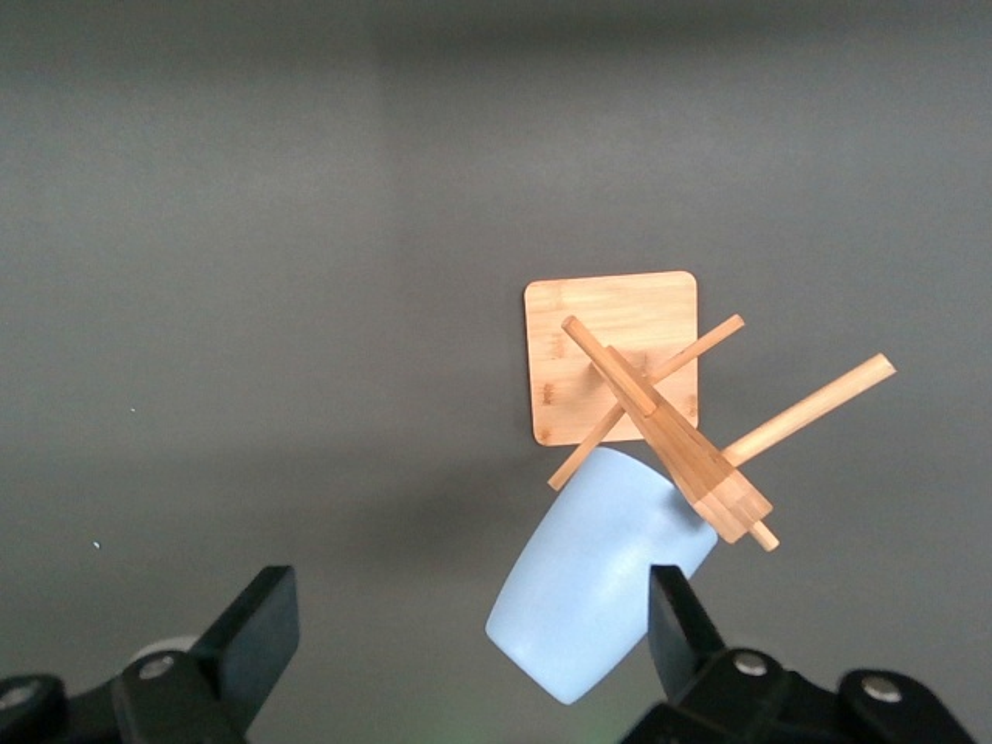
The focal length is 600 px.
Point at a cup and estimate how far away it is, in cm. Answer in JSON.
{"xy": [569, 611], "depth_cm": 26.8}
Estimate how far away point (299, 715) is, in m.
0.670
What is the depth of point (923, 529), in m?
0.622
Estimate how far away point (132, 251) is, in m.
0.570
